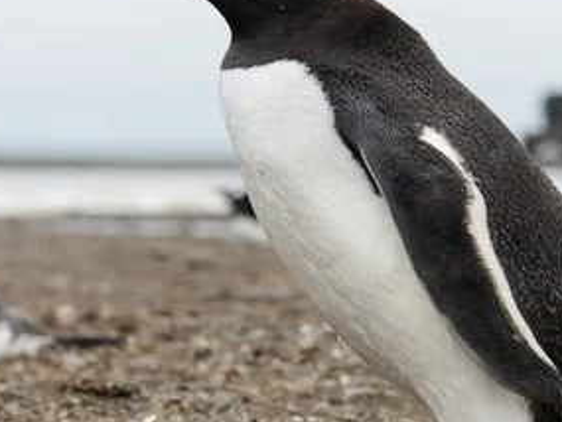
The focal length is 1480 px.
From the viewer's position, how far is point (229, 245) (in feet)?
51.4

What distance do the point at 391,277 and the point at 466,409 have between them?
0.39m

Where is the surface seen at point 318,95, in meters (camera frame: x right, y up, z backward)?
(0.09, 0.28, -3.63)

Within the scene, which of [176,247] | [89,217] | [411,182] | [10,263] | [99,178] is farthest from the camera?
[99,178]

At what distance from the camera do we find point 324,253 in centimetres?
362

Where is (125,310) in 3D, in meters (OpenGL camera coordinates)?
(-0.90, -0.58, -8.66)

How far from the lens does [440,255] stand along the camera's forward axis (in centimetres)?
343

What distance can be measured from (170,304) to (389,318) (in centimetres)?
590

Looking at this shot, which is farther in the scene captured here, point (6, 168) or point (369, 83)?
point (6, 168)

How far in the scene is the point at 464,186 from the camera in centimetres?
348

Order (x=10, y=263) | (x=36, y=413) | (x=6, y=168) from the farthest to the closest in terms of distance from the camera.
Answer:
(x=6, y=168)
(x=10, y=263)
(x=36, y=413)

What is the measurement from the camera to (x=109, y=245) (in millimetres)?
14798

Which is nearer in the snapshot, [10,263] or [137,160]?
[10,263]

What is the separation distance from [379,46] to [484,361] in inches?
36.3

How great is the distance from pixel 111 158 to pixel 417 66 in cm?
4979

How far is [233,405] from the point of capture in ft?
18.6

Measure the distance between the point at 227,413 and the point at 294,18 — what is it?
2.08m

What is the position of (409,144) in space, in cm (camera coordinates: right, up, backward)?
(31, 16, -353)

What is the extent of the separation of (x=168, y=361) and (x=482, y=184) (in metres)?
3.39

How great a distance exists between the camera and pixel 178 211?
2362 cm

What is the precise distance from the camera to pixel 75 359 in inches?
271

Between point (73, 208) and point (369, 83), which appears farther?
point (73, 208)

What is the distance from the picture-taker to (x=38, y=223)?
782 inches
